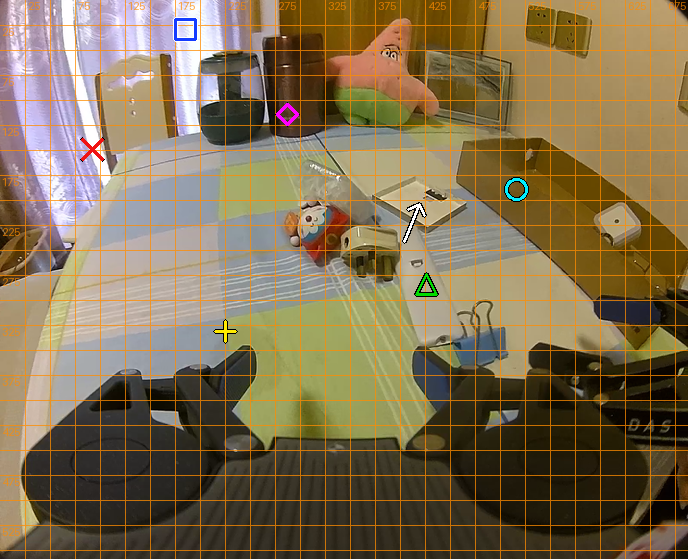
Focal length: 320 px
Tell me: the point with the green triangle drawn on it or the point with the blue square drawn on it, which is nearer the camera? The point with the green triangle drawn on it
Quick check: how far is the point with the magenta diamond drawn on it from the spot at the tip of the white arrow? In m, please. 0.301 meters
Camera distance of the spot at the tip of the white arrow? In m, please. 0.375 meters
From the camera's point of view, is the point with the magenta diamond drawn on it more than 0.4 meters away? Yes
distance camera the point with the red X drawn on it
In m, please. 1.071 meters
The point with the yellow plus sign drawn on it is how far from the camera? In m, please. 0.241 meters
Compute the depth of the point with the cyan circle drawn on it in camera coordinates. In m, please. 0.322 meters
